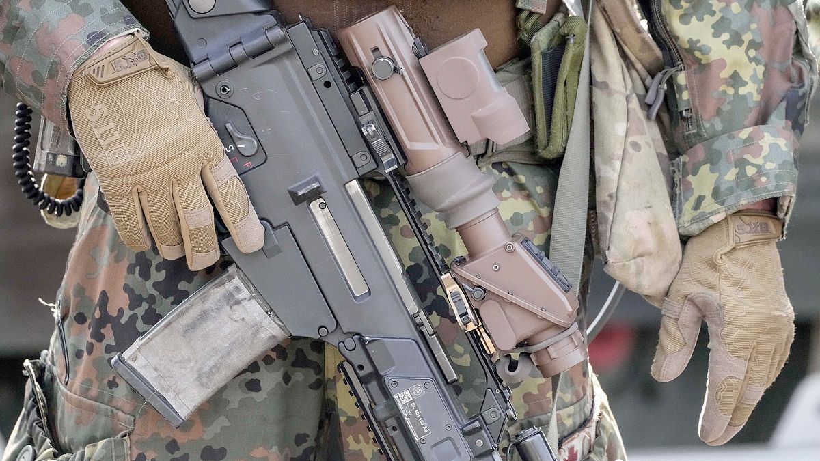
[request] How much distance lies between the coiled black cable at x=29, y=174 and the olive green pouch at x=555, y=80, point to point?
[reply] About 43.3 cm.
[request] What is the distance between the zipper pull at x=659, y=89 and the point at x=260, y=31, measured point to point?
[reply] About 32.4 cm.
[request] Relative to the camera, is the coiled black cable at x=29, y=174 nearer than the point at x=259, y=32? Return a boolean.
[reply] False
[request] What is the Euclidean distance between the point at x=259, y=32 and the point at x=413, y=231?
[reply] About 18.1 cm.
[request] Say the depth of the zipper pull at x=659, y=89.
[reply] About 98.8 cm.
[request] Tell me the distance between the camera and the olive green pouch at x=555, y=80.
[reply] About 94.9 cm.
